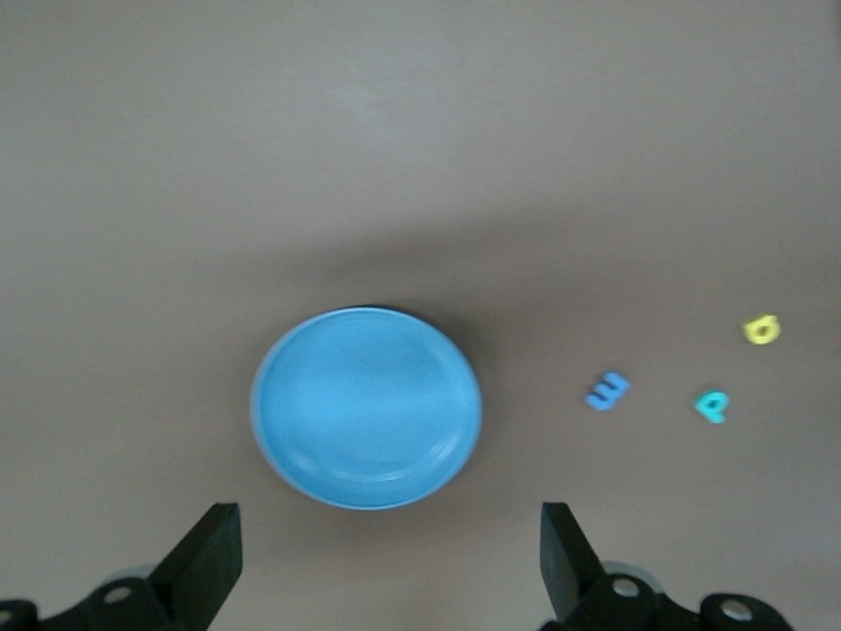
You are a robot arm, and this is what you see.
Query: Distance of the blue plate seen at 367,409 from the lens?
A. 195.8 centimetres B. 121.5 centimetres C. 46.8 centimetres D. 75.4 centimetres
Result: C
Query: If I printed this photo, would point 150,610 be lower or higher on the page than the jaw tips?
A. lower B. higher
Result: A
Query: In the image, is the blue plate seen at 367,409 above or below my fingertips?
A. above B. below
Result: A
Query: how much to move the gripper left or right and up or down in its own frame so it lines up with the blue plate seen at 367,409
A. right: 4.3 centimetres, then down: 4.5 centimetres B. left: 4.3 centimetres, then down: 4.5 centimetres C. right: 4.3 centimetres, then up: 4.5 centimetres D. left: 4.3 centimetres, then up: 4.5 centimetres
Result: B
